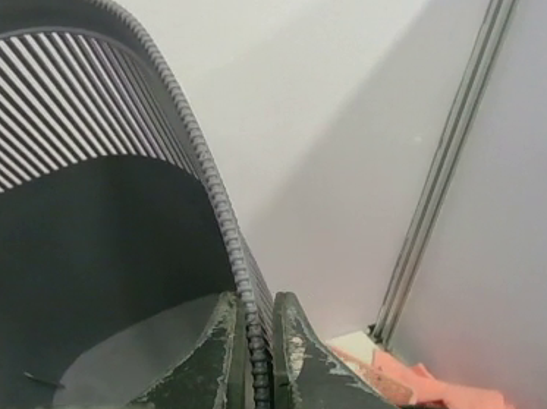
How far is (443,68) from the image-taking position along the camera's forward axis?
986mm

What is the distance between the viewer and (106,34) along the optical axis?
0.208 metres

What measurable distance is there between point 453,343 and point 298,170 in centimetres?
48.7

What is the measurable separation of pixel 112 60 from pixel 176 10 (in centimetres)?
51.2

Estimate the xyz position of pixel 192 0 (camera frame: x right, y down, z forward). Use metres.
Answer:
(-0.098, -0.246, 0.699)

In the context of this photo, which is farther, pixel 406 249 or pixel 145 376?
pixel 406 249

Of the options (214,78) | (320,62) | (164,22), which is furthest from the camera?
(320,62)

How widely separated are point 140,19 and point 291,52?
0.736ft

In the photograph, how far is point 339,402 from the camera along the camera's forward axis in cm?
7.8

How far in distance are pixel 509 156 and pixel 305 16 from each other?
436mm

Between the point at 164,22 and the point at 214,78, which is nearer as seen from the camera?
the point at 164,22

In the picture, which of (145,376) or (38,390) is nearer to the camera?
(145,376)

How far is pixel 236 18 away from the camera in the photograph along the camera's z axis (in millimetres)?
742

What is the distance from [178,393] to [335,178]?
91.0 cm

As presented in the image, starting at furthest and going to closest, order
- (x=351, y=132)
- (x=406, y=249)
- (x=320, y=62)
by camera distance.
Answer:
(x=406, y=249)
(x=351, y=132)
(x=320, y=62)

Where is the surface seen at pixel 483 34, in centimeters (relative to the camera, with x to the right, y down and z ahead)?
(35.6, -28.9, 98.1)

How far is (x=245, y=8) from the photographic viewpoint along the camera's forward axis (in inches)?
29.20

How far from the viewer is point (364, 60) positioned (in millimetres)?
888

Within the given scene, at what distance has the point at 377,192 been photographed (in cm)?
105.5

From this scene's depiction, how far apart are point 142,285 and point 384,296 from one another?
102.1 centimetres

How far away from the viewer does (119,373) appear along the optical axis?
26.3cm

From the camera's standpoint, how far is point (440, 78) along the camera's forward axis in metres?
0.994

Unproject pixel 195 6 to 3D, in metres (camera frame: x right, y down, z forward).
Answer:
(-0.095, -0.241, 0.706)
